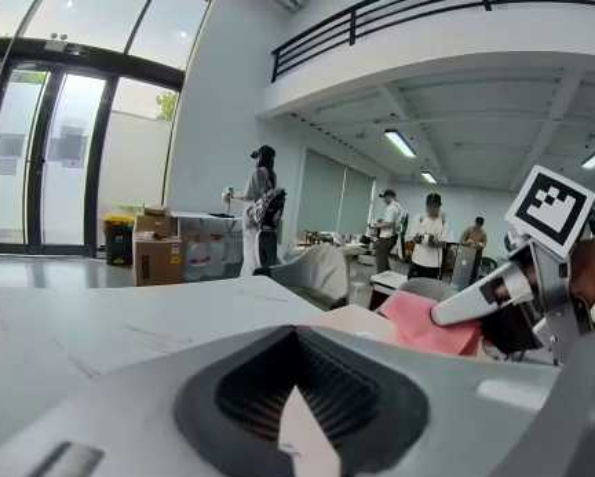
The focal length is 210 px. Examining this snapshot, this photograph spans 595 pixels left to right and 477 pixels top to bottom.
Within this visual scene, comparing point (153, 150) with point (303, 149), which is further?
point (303, 149)

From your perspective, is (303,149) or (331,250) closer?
(331,250)

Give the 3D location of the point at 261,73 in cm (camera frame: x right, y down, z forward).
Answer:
(-54.9, -252.9, 263.6)

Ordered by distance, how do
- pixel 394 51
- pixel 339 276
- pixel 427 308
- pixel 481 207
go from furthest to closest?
pixel 481 207 > pixel 394 51 > pixel 339 276 > pixel 427 308

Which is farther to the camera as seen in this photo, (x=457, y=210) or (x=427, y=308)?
(x=457, y=210)

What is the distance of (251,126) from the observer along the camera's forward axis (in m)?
2.78

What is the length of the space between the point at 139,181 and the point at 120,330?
2.73 metres

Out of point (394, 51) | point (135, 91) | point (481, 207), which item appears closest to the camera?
point (394, 51)

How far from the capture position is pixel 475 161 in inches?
132.56

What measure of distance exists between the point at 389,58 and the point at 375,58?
14.5cm

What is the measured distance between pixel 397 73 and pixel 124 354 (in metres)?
2.35

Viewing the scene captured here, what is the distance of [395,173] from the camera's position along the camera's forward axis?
206.66 inches

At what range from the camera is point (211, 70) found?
219.7 cm

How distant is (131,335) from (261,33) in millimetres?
4035

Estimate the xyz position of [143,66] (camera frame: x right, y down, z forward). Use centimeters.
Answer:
(-195.5, -216.4, 177.4)

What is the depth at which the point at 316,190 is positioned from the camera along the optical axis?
4.10 m

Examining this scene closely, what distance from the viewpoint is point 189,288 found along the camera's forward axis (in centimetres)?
46.1

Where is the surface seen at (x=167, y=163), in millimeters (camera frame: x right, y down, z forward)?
(-1674, -951, 2308)

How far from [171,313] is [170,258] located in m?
1.80

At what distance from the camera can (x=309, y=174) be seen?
12.685 feet

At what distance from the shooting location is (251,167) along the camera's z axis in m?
2.95

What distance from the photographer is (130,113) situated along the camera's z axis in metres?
1.90

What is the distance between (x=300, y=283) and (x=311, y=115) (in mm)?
2956
